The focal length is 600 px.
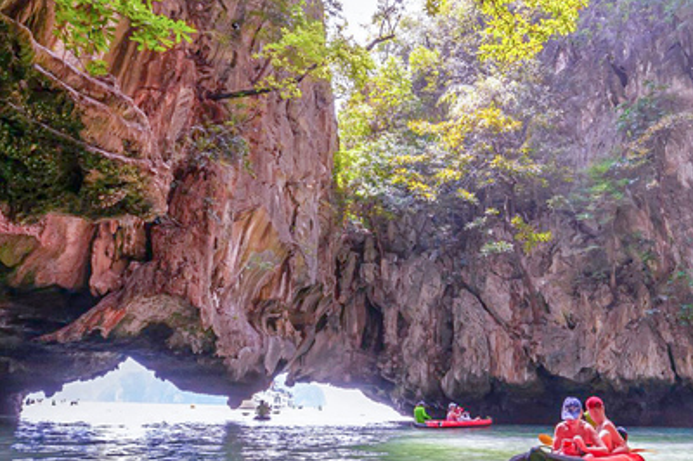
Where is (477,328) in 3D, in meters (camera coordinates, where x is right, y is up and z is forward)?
(4.69, -3.42, 21.08)

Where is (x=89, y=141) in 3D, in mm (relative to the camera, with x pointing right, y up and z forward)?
(-1885, 697, 4894)

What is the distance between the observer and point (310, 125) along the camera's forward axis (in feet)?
50.1

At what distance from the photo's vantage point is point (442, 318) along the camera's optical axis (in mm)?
22055

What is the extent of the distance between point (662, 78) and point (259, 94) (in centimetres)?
1403

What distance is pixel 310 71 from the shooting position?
11712 mm

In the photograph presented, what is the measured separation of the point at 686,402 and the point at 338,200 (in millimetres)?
13506

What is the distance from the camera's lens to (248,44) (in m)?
12.6

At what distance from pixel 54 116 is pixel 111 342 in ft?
35.0

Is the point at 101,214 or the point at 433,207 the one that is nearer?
the point at 101,214

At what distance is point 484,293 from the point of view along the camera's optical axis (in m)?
21.2

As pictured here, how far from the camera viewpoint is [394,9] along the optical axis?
1157 cm

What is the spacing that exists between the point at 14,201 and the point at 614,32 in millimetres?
20596

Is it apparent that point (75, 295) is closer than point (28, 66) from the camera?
No

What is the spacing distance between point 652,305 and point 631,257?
1673mm

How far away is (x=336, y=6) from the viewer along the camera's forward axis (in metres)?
13.4

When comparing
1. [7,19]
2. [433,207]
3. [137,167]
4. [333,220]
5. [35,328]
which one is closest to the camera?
[7,19]

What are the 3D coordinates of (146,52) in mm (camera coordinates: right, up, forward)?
(-3173, 2932, 10282)

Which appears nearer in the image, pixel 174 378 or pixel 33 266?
pixel 33 266

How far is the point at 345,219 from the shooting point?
63.1 ft

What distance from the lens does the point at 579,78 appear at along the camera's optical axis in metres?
21.2

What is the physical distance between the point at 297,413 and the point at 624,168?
84.9 feet

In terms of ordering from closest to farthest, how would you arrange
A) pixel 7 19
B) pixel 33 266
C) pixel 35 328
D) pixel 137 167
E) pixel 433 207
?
pixel 7 19, pixel 137 167, pixel 33 266, pixel 35 328, pixel 433 207
